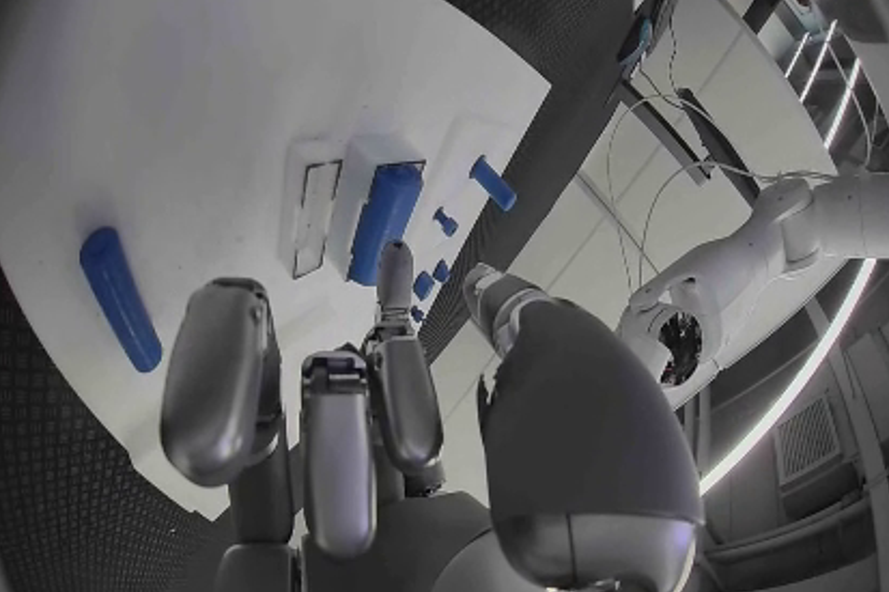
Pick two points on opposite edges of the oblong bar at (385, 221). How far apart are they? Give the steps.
True size ~ 2.5 cm
Endpoints: (360, 213), (405, 228)
Size in the image = sqrt((405 - 360)**2 + (228 - 213)**2) = 47 px
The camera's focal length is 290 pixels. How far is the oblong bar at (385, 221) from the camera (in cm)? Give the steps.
Depth = focal length * true size / size in the image = 290 * 2.5 / 47 = 15.4 cm
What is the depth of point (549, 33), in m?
0.20
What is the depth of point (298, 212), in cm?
11.1
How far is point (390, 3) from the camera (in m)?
0.09
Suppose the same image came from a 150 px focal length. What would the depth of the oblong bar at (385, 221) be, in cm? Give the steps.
Depth = focal length * true size / size in the image = 150 * 2.5 / 47 = 8.0 cm
